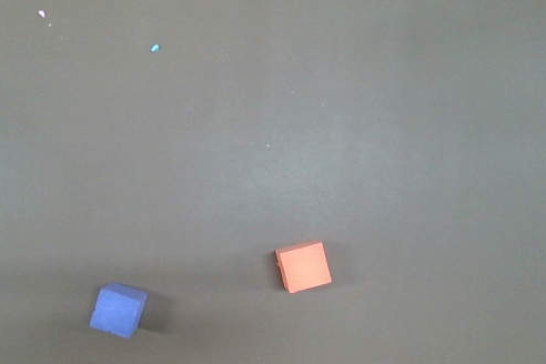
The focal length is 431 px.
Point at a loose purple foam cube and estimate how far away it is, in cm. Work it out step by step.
Position in the image: (118, 310)
Opposite edges: (111, 333), (126, 285)
Span in the image = √((126 − 111)² + (333 − 285)²) = 50 px
Physical span ≈ 7.3 cm
Depth = focal length × physical span ÷ span in the image = 431 × 7.3 ÷ 50 = 62.9 cm
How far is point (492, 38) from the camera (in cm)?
63.3
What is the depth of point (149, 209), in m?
0.658
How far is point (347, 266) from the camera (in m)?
0.663
